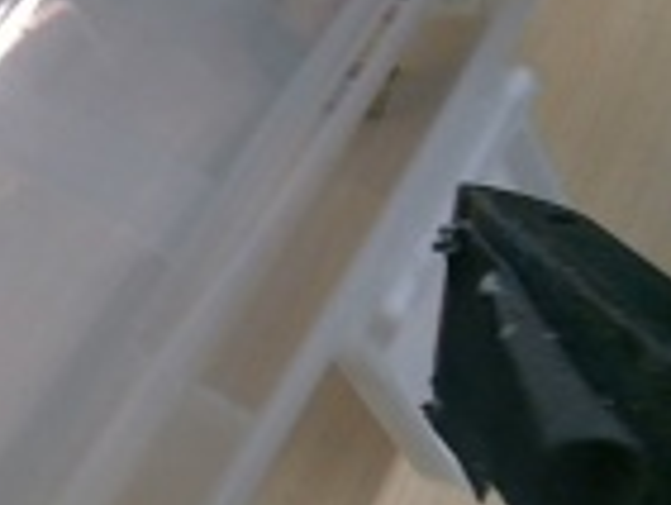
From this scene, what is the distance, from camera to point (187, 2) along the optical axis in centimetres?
34.2

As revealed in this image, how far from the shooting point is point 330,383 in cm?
28.3

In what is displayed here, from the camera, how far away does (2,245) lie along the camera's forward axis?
28.4cm

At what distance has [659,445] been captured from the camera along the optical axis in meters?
0.08

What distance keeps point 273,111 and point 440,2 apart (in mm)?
75

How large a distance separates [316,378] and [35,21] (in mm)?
150

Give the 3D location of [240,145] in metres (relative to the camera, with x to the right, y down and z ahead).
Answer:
(-0.030, -0.033, 0.316)

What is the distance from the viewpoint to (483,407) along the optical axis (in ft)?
0.33

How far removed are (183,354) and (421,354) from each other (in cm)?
10.0

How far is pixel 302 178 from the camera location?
1.029 feet

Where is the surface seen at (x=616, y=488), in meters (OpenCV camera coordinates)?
(0.020, 0.017, 0.083)

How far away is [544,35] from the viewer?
361 millimetres

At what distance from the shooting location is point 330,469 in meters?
0.27

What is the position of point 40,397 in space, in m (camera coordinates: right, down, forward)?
(-0.077, 0.039, 0.264)

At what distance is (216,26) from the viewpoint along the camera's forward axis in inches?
13.34

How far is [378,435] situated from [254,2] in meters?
0.15
